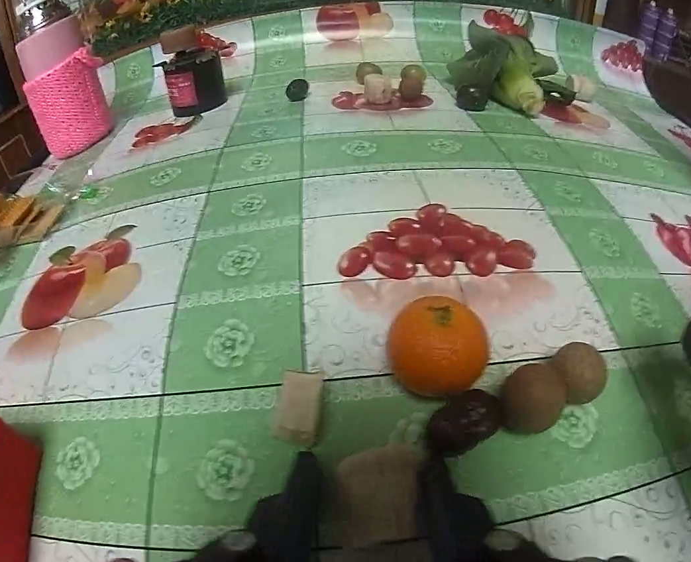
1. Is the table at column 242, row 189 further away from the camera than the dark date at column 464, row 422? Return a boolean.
true
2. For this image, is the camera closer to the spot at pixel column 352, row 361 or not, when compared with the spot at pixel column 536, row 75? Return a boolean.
true
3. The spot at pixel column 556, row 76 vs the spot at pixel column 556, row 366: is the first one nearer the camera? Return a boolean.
false
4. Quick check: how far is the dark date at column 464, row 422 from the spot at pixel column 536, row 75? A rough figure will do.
15 inches
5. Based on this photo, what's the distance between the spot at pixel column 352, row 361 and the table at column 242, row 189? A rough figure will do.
6 inches
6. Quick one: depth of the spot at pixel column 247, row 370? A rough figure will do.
6 inches
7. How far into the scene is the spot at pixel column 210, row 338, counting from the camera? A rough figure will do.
6 inches
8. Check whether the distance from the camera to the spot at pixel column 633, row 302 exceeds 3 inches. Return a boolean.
true
